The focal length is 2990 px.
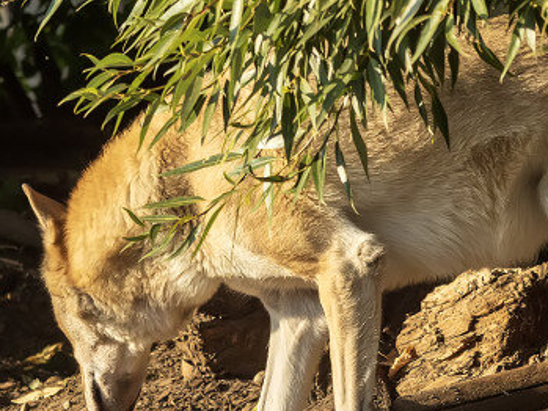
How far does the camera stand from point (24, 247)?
56.5ft

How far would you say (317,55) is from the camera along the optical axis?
24.9 ft

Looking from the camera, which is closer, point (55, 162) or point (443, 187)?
point (443, 187)

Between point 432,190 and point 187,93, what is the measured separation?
346 cm

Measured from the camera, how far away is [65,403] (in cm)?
1398

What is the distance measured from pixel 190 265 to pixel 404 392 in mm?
1483

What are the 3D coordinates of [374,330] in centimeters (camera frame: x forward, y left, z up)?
(1065, -36, -44)

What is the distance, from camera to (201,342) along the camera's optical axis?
1400 centimetres

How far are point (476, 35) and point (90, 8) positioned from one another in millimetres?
10425

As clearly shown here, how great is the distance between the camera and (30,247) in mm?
17157

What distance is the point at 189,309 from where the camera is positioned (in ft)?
40.3

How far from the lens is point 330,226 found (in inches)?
421

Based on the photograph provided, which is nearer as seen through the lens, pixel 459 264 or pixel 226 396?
pixel 459 264

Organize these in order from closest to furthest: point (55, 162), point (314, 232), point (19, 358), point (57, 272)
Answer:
point (314, 232) < point (57, 272) < point (19, 358) < point (55, 162)

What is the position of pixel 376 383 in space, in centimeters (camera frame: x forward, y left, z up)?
(1162, -40, -69)

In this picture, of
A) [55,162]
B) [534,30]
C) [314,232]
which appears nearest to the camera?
[534,30]

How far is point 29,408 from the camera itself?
1398 cm

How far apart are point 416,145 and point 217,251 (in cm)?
85

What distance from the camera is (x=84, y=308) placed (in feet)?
40.8

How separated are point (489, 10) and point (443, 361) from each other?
18.9ft

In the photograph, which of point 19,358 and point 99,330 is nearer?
point 99,330

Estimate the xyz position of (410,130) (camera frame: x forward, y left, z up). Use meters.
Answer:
(10.95, -0.50, 0.27)

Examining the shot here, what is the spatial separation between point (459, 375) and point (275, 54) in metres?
5.42
